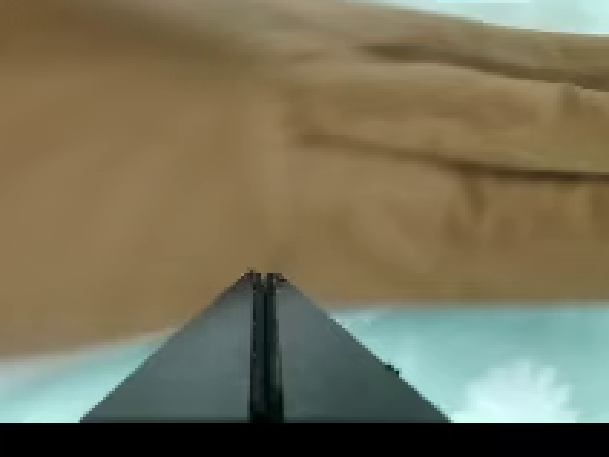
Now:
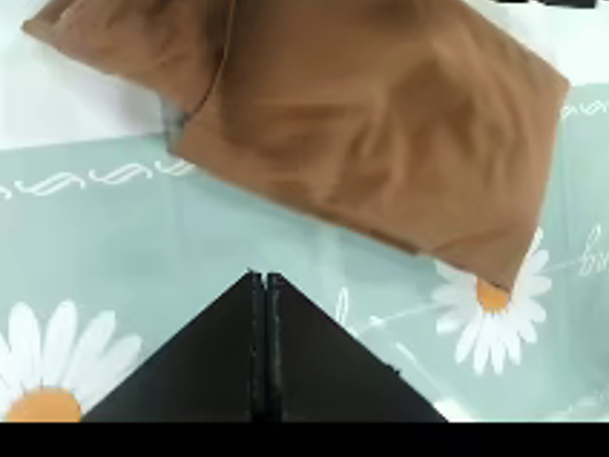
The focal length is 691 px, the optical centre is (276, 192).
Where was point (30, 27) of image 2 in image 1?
out of view
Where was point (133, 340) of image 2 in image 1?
out of view
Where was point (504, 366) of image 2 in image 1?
out of view
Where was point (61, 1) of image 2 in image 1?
out of view
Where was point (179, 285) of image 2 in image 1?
out of view
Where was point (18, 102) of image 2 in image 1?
out of view
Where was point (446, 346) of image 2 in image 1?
out of view
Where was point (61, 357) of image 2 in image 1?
out of view
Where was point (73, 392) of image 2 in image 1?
out of view
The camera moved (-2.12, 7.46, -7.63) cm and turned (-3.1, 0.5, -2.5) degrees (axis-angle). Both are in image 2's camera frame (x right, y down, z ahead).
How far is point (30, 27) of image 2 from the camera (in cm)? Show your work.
Match in image 1: out of view, so can't triangulate
Estimated depth ≈ 32.3 cm
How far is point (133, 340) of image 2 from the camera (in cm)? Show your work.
Match in image 1: out of view, so can't triangulate
Estimated depth ≈ 35.1 cm
